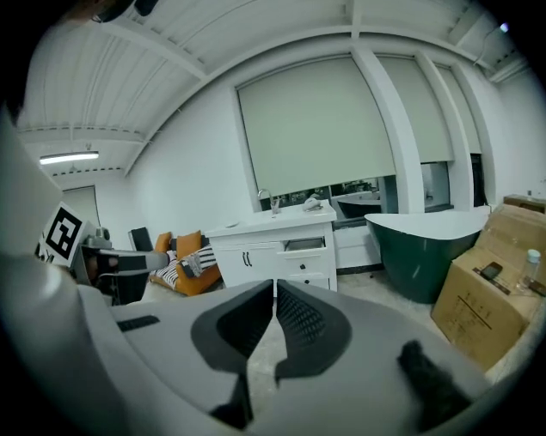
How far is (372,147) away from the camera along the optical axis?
3.464ft

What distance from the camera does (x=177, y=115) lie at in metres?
1.573

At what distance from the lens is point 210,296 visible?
2.74 inches

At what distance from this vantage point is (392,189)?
1.289 meters

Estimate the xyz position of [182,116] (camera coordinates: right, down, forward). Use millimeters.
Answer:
(-1480, -1661, 1536)

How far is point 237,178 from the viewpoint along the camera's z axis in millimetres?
1413

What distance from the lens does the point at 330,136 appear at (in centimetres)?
117.7

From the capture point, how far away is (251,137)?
4.759 feet

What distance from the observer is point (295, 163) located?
4.473 ft

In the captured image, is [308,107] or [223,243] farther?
[308,107]

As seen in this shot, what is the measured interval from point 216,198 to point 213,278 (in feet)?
3.255

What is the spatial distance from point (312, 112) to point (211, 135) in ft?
4.118

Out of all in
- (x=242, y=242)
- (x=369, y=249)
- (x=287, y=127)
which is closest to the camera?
(x=242, y=242)

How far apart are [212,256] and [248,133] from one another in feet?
5.172

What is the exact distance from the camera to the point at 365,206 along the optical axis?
1.762m

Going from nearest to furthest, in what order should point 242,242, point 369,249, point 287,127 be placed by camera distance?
point 242,242, point 369,249, point 287,127

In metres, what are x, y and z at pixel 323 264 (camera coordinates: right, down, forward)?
(0.295, 0.274, 0.705)

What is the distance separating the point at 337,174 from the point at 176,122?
8.600 feet

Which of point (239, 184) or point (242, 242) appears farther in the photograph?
point (239, 184)

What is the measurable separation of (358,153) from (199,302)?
1.587 metres

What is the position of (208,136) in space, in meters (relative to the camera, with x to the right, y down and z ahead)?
(-0.847, -1.064, 1.436)

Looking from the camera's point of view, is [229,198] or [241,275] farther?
[229,198]

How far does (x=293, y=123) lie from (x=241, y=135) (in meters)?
0.633
